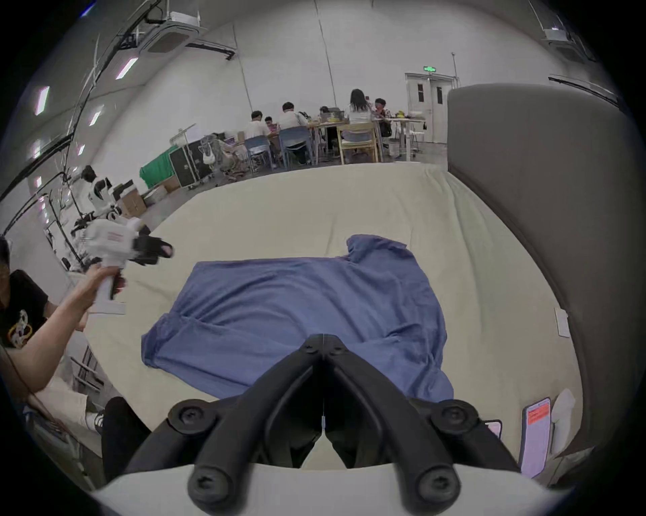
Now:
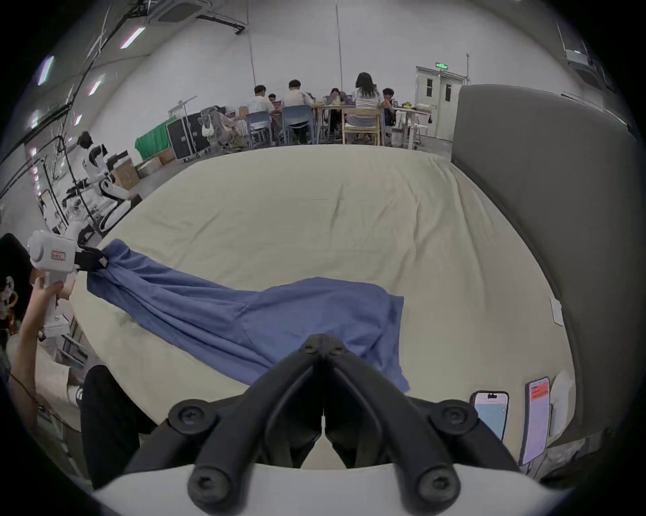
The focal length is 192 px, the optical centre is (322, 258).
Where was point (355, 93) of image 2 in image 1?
[347, 109]
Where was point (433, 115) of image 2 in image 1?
[428, 120]
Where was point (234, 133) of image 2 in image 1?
[235, 159]
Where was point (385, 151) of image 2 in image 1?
[381, 167]
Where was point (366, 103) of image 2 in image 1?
[359, 117]
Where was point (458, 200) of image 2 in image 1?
[455, 213]
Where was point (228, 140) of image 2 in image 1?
[230, 166]
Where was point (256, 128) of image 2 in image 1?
[255, 152]
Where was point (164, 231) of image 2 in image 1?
[171, 268]
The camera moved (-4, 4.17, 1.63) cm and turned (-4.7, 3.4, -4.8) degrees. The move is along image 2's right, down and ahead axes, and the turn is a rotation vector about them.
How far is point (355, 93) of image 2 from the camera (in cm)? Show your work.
Match in image 1: (347, 109)
Lens distortion: too large to triangulate
Depth ≈ 201.7 cm
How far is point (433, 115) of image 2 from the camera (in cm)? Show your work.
Match in image 1: (428, 120)
Lens distortion: too large to triangulate
Depth ≈ 397.7 cm
